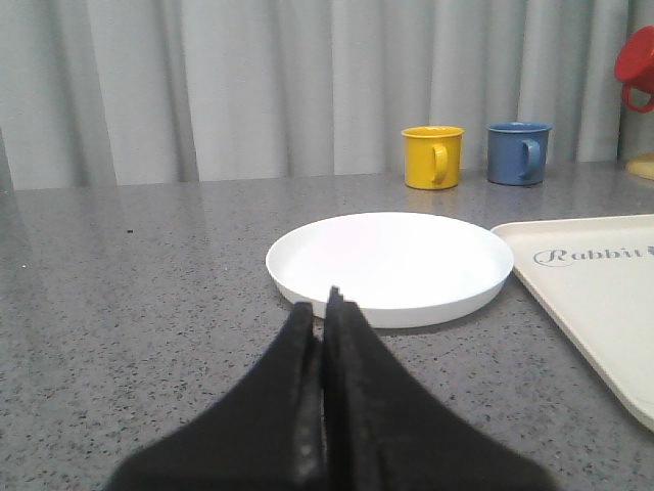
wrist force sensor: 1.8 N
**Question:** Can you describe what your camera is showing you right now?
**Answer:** A white dish sits on a speckled grey surface beside a cream tray marked "Rabbit", with several mugs behind them and a pale curtain in the background.

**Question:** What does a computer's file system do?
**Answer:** It organises how files are stored on a drive and found again.

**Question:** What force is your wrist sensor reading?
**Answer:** 1.8 N

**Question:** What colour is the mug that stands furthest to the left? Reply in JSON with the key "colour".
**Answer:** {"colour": "yellow"}

**Question:** Taking the plate near <389, 260> as the closer one, how much farther is the spot at <22, 184>? Answer in centimeters.
**Answer:** Around 30.6 centimetres

